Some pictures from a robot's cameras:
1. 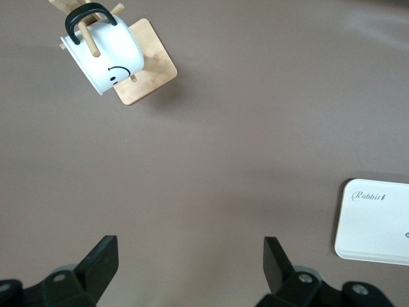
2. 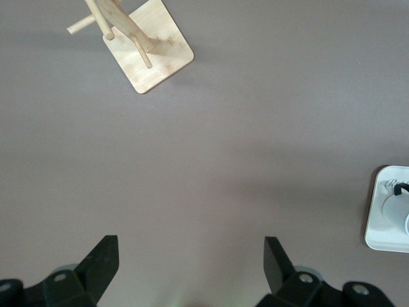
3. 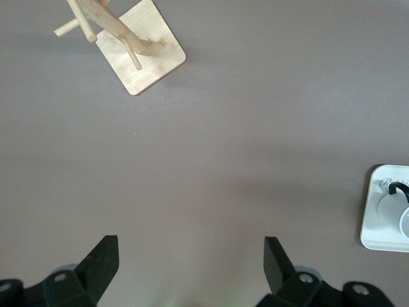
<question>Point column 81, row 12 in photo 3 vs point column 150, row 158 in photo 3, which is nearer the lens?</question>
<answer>Point column 81, row 12 in photo 3</answer>
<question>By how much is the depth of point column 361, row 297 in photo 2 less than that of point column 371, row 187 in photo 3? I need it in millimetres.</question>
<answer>512 millimetres</answer>
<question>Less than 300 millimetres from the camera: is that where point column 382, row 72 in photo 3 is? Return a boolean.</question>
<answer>False</answer>
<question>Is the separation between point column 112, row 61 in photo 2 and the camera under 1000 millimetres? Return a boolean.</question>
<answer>True</answer>
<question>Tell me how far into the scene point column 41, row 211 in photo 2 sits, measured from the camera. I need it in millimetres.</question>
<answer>Approx. 663 millimetres</answer>
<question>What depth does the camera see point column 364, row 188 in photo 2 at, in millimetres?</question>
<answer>Approx. 613 millimetres</answer>
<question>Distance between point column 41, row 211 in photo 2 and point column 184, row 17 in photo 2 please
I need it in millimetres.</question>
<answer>Approx. 620 millimetres</answer>
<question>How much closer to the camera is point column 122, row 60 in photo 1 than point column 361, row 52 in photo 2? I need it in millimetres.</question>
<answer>199 millimetres</answer>
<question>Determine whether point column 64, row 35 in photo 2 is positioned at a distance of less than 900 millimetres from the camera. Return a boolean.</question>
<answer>True</answer>
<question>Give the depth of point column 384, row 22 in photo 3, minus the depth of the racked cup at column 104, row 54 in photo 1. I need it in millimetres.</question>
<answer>199 millimetres</answer>
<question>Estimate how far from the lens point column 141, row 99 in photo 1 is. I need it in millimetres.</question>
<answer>Approx. 639 millimetres</answer>
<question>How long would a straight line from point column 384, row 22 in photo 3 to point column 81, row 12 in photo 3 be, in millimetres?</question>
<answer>Approx. 616 millimetres</answer>
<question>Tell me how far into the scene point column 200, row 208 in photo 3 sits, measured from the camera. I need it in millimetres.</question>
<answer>Approx. 638 millimetres</answer>
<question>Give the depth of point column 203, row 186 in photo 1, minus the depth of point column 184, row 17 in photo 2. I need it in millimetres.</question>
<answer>94 millimetres</answer>
